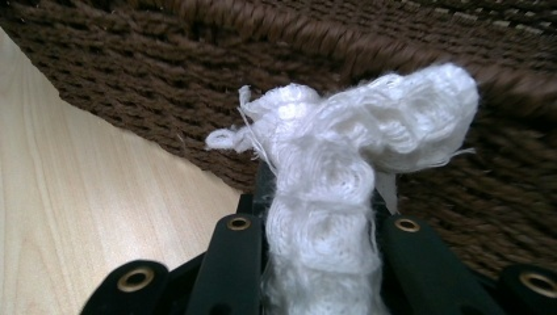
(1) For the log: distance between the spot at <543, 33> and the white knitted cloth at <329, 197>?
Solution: 32.9 centimetres
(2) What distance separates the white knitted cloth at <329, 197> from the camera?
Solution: 6.7 centimetres
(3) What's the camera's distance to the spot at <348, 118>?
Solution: 6.7 centimetres
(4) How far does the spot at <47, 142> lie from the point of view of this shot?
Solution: 20.7 centimetres
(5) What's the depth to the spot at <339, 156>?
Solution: 6.8 centimetres
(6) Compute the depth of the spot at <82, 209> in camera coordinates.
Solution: 17.8 centimetres
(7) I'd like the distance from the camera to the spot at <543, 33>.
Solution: 26.3 centimetres
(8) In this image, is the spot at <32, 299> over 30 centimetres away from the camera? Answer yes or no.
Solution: no
